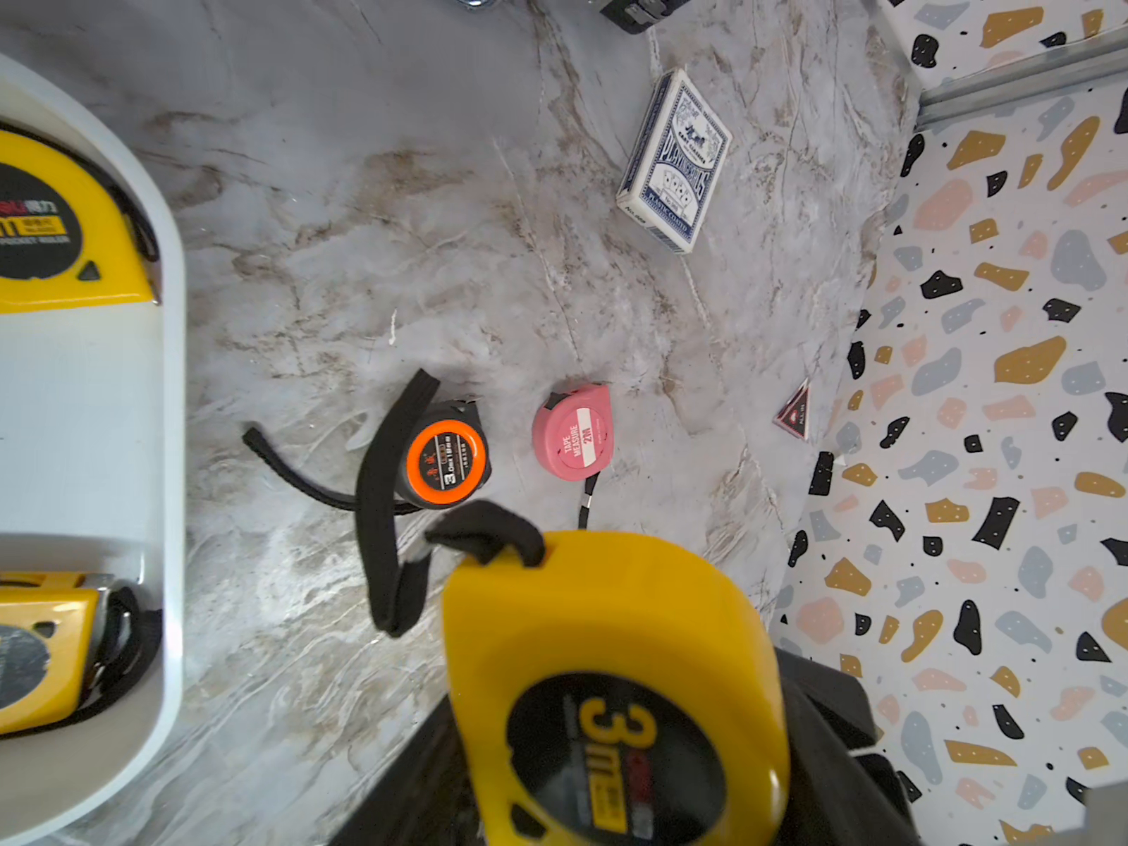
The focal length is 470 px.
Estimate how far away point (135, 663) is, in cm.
21.2
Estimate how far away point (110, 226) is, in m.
0.17
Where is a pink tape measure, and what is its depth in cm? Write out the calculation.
Pixel: (571, 430)
Edge pixels: (538, 460), (611, 454)
Apparent size = √((611 - 538)² + (460 - 454)²) = 73 px
Real size ≈ 5.4 cm
Depth = focal length · real size / apparent size = 470 · 5.4 / 73 = 34.8 cm
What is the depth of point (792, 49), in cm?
40.3
